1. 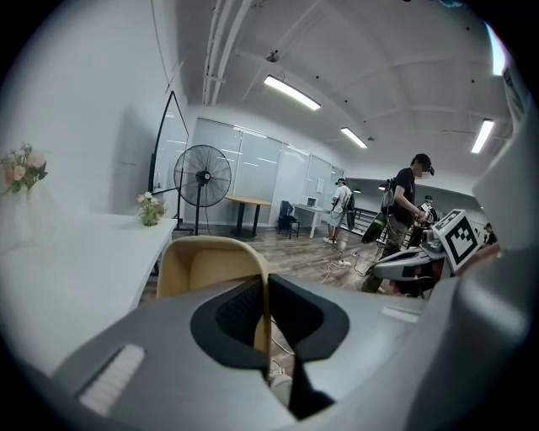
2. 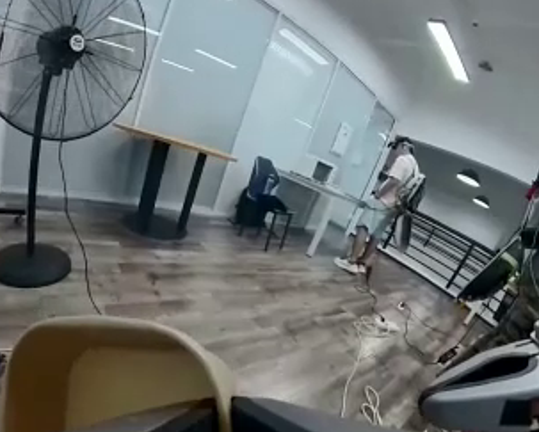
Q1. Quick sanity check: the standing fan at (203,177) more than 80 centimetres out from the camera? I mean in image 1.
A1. yep

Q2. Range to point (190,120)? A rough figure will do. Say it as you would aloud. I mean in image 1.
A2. two hundred sixteen centimetres

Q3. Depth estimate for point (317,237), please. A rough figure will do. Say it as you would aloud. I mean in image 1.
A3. three hundred thirty-one centimetres

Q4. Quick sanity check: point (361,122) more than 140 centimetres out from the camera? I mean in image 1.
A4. yep

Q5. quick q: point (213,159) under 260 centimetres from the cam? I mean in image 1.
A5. yep

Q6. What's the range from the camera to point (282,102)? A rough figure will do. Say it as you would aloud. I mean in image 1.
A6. two hundred ninety centimetres

